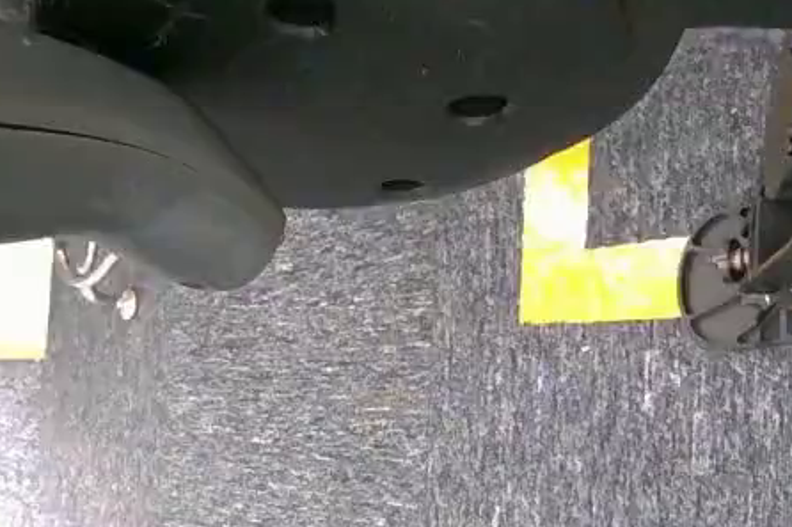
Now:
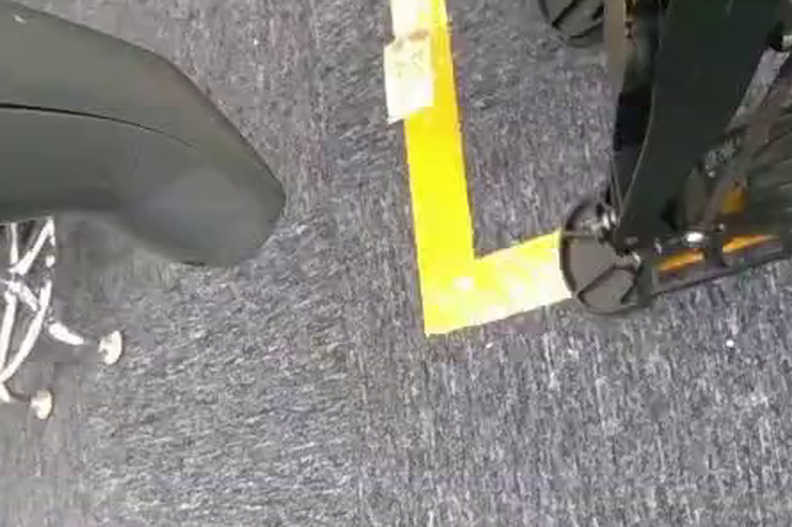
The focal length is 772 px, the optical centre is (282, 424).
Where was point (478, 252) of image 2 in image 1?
[590, 242]
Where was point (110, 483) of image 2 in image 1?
[187, 399]
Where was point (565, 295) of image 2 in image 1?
[677, 313]
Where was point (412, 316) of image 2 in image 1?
[508, 298]
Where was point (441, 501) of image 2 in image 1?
[509, 498]
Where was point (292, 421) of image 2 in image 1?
[370, 380]
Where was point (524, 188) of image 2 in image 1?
[654, 179]
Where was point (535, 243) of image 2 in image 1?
[655, 245]
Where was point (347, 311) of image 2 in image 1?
[439, 276]
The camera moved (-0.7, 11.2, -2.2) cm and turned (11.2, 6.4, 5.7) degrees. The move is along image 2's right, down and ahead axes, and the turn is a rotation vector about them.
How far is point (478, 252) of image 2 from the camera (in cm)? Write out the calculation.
In image 1: (590, 242)
Lens distortion: small
Without the rotation = (590, 242) rotated by (-11.2, -6.4, -5.7) degrees = (476, 376)
Parallax in y = 376 - 252 = 124 px
Pixels from centre = 376 - 424 = -48 px
Depth = (focal length * move down - pixels from centre * move ahead) / parallax = (772 * 11.2 - (-48) * (-2.2)) / 124 = (8646.4 - 105.6) / 124 = 8540.8 / 124 = 68.9 cm
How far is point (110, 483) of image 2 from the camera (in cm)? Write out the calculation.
In image 1: (187, 399)
Lens distortion: small
Without the rotation = (187, 399) rotated by (-11.2, -6.4, -5.7) degrees = (101, 566)
Parallax in y = 566 - 483 = 83 px
Pixels from centre = 566 - 424 = 142 px
Depth = (focal length * move down - pixels from centre * move ahead) / parallax = (772 * 11.2 - 142 * (-2.2)) / 83 = (8646.4 - (-312.4)) / 83 = 8958.8 / 83 = 107.9 cm
